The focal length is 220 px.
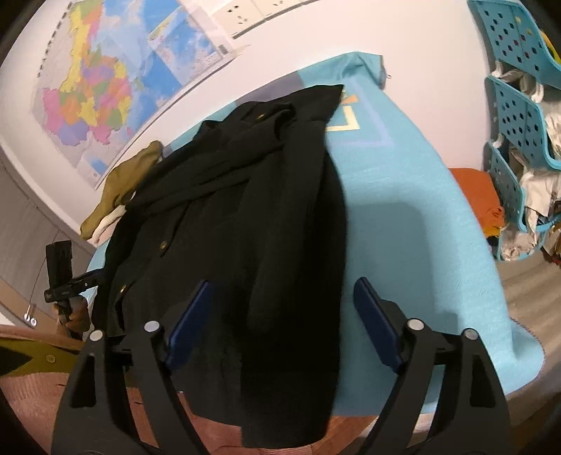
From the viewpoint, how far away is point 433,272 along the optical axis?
9.7 centimetres

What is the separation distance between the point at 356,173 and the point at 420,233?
78 mm

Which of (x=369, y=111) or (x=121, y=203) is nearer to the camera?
(x=369, y=111)

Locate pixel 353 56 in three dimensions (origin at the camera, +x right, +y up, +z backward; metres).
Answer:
(0.152, 0.358, -0.324)

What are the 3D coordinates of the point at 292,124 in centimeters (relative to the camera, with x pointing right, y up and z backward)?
(1.4, 12.1, -23.2)

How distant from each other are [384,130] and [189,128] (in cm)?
52.3

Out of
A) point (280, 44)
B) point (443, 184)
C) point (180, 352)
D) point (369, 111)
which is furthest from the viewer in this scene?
point (280, 44)

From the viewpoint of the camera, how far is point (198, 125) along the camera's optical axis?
0.50 metres

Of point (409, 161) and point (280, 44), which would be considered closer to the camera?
point (409, 161)

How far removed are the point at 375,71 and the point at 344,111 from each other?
222 millimetres

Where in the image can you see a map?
(105, 80)

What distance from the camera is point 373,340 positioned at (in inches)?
3.03

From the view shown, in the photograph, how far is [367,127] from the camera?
0.20 meters

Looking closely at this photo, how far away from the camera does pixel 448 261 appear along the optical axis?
0.308ft

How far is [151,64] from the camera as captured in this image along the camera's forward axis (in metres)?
0.35

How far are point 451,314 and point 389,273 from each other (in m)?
0.04

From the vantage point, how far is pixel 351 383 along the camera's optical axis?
3.35 inches

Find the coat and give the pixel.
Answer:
[245,217]

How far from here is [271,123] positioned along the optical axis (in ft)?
0.72
